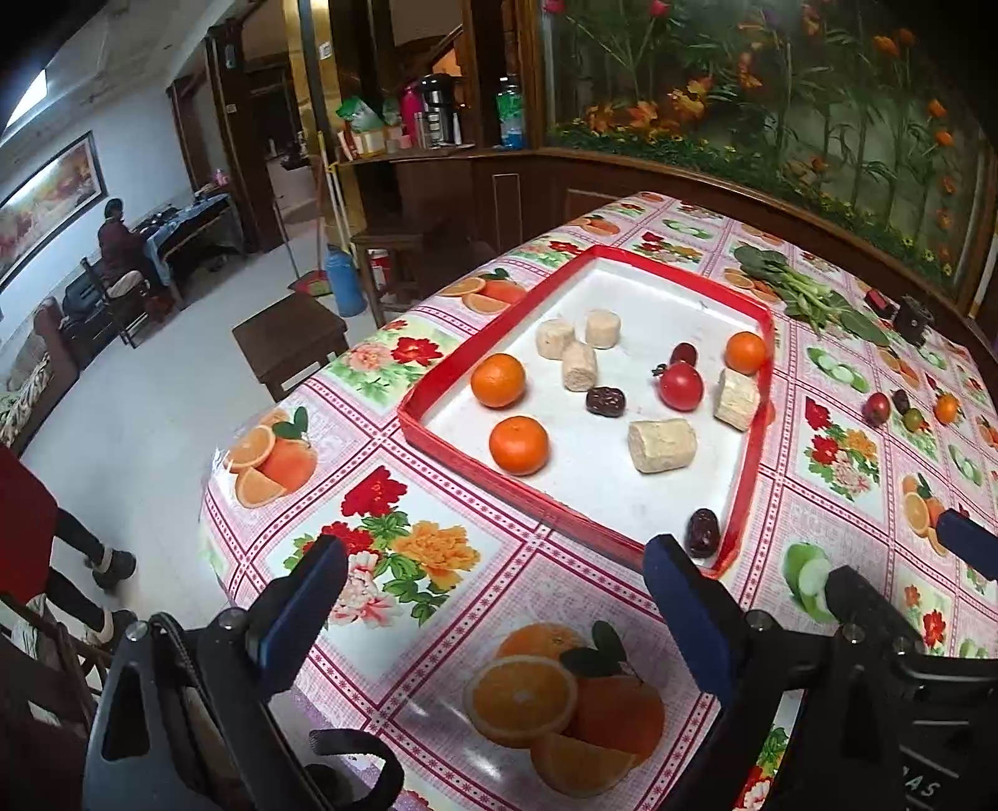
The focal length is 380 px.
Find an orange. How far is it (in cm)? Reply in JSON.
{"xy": [518, 699], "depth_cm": 13.5}
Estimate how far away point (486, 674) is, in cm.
14.5
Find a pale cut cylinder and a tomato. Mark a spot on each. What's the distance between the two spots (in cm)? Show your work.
Pale cut cylinder: at (580, 373), depth ≈ 24.8 cm
Tomato: at (680, 384), depth ≈ 23.0 cm
Gap across the image ≈ 6.6 cm
Depth gap = 24.8 - 23.0 = 1.8 cm
Distance = √(gap across the image² + depth gap²) = √(6.6² + 1.8²) = 6.8 cm
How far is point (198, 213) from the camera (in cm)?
206.3
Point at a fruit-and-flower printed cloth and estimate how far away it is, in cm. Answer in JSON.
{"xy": [455, 617], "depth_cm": 16.6}
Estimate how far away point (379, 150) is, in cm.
143.0
